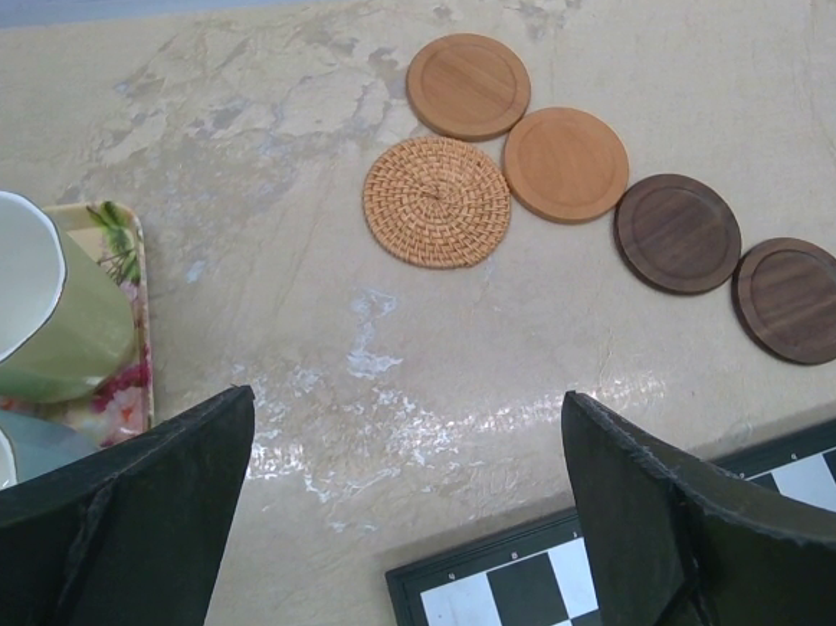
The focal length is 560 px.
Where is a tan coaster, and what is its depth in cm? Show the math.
Location: (468, 84)
Opposite edges: (407, 87), (530, 87)
Span in the image = 530 − 407 = 123 px
Real span ≈ 8.9 cm
Depth = focal length × real span ÷ span in the image = 560 × 8.9 ÷ 123 = 40.5 cm
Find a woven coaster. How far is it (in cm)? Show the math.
Location: (436, 194)
Opposite edges: (364, 202), (510, 202)
Span in the image = 510 − 364 = 146 px
Real span ≈ 9.8 cm
Depth = focal length × real span ÷ span in the image = 560 × 9.8 ÷ 146 = 37.6 cm
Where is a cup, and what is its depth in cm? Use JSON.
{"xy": [49, 320], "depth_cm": 22.5}
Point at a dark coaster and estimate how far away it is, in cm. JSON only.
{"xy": [677, 230], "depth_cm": 38.3}
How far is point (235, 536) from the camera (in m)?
0.311
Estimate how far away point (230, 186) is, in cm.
37.2
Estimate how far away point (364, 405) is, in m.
0.338
